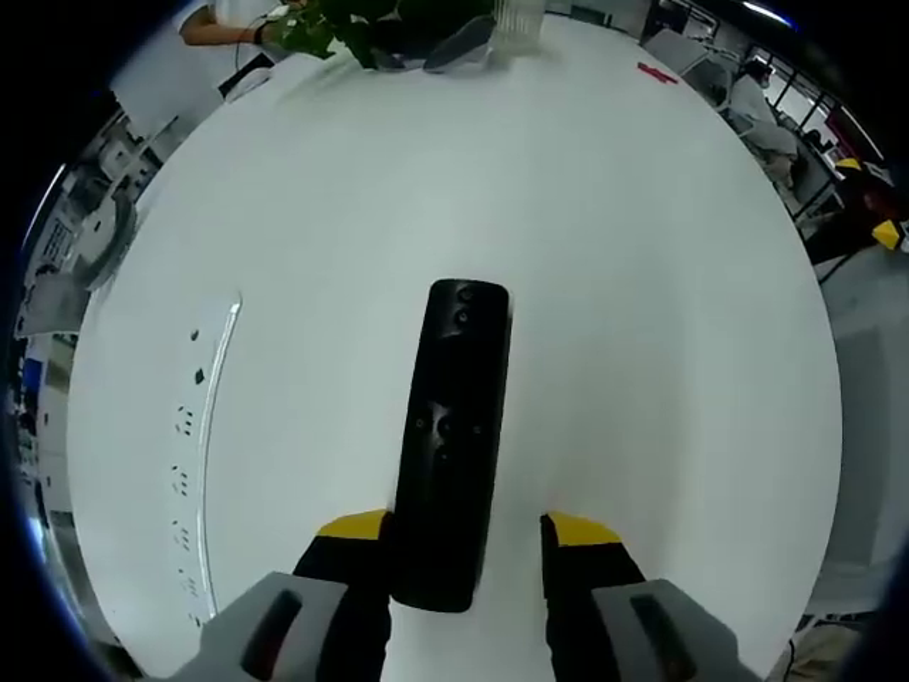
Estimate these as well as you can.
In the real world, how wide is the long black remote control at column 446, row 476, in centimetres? Somewhere near 3.7 cm.
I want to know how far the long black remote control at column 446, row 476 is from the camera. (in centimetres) It's about 10.9 cm away.
